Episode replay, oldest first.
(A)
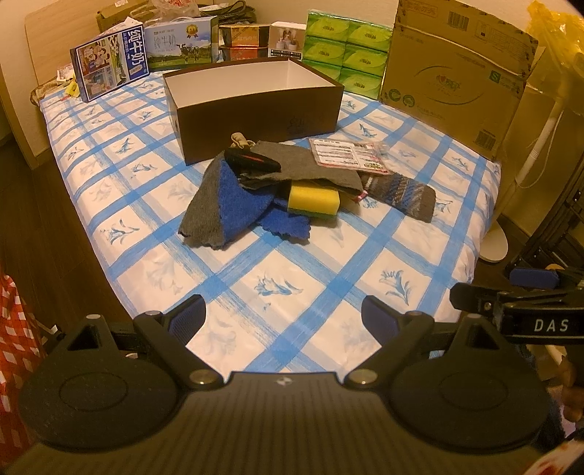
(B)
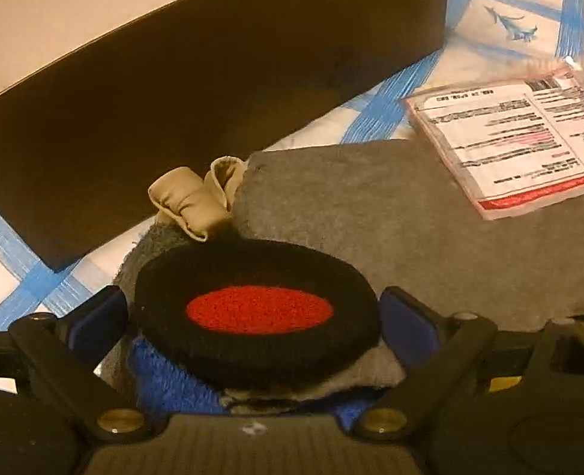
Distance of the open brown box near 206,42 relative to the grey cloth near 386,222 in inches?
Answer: 4.8
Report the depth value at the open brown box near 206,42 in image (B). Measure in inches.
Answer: 8.0
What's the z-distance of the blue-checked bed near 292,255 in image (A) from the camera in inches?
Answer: 14.4
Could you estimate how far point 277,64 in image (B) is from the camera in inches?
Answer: 9.4
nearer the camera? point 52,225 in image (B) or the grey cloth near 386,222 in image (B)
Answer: grey cloth near 386,222 in image (B)
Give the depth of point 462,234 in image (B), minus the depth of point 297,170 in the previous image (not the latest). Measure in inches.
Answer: -8.6
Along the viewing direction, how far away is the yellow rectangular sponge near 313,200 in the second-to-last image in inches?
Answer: 14.8
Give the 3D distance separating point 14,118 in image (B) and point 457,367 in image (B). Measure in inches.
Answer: 7.7
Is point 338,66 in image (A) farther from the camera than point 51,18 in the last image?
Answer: yes
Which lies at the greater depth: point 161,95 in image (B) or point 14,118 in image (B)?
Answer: point 161,95 in image (B)
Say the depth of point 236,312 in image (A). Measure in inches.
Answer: 12.1
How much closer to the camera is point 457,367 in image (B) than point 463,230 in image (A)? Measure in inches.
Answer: 13.1
